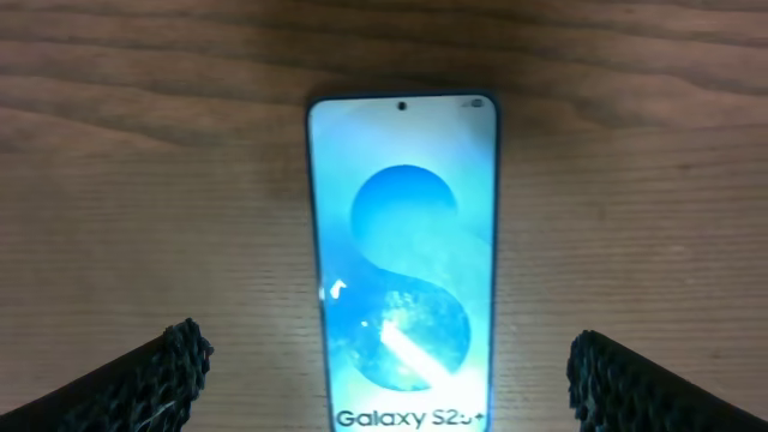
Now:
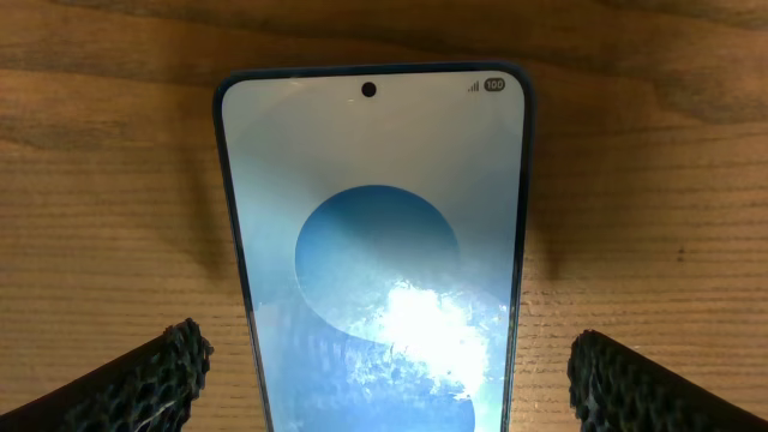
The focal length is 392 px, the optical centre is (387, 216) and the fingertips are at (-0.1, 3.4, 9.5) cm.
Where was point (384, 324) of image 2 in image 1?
[408, 260]
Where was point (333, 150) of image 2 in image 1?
[379, 143]
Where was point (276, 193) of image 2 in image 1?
[342, 172]
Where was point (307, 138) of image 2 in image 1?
[363, 136]
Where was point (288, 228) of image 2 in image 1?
[348, 195]
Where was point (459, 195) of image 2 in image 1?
[456, 171]
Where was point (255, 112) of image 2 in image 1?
[332, 120]
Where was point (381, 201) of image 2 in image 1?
[407, 174]
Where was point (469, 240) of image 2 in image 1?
[463, 202]
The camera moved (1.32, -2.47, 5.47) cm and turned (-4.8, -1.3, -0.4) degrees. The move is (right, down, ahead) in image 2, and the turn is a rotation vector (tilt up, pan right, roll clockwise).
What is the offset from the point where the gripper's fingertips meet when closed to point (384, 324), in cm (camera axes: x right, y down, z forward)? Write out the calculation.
Same point in image 1: (408, 260)
Lens distortion: small
With the camera's turn undone = (408, 260) rotated by (4.8, 1.3, 0.4) degrees = (417, 227)
Disparity in y = 227 − 324 = -97 px
Pixels from centre = 227 − 216 = 11 px
Depth = (focal length × move down − pixels from centre × move ahead) / disparity = (392 × (-2.47) − 11 × 5.47) / (-97) = (-968.24 − 60.17) / (-97) = -1028.41 / (-97) = 10.6 cm
Right of the camera = (x − centre x) × depth / focal length = (384 − 387) × 10.6 / 392 = -0.1 cm
Down from the camera = (y − centre y) × depth / focal length = (324 − 216) × 10.6 / 392 = 2.9 cm
Offset = (right, down, depth) − fingertips = (-0.1, 2.9, 10.6) − (-0.1, 3.4, 9.5) = (0.0, -0.5, 1.1) cm
Would the fingertips close on that exact spot? maybe
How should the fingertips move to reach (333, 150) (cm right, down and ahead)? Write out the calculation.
Same point in image 1: (379, 143)
Lens distortion: small
With the camera's turn undone = (379, 143) rotated by (4.8, 1.3, 0.4) degrees = (388, 108)
Disparity in x = 388 − 333 = 55 px
Pixels from centre = 388 − 387 = 1 px
Depth = (focal length × move right − pixels from centre × move ahead) / disparity = (392 × 1.32 − 1 × 5.47) / 55 = (517.44 − 5.47) / 55 = 511.97 / 55 = 9.3 cm
Right of the camera = (x − centre x) × depth / focal length = (333 − 387) × 9.3 / 392 = -1.3 cm
Down from the camera = (y − centre y) × depth / focal length = (150 − 216) × 9.3 / 392 = -1.6 cm
Offset = (right, down, depth) − fingertips = (-1.3, -1.6, 9.3) − (-0.1, 3.4, 9.5) = (-1.2, -5.0, -0.2) cm
Would the fingertips close on that exact spot? no
